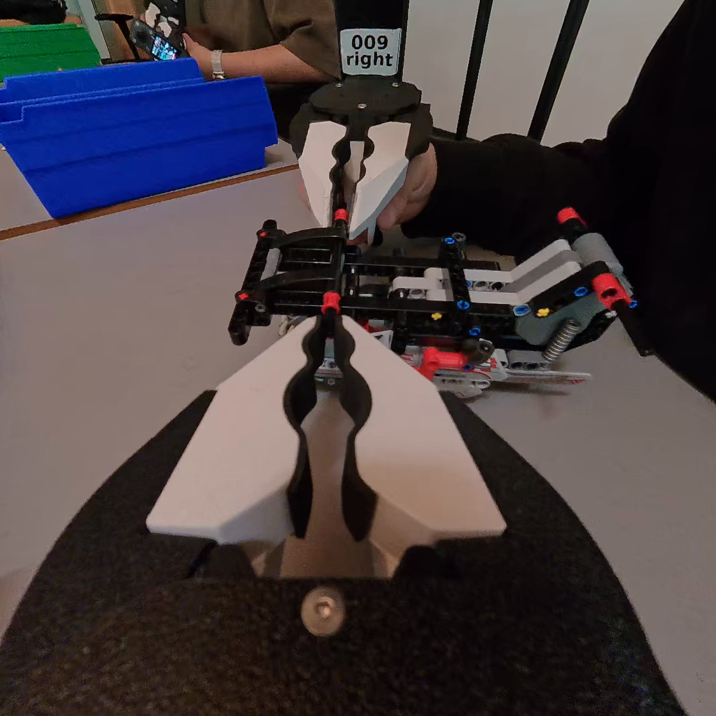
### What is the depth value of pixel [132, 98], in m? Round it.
Approximately 0.35 meters

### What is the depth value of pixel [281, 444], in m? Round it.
Approximately 0.08 meters

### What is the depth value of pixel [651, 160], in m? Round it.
Approximately 0.29 meters

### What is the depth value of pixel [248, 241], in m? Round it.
Approximately 0.35 meters

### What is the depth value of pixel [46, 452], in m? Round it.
Approximately 0.19 meters

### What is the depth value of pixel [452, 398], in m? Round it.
Approximately 0.10 meters

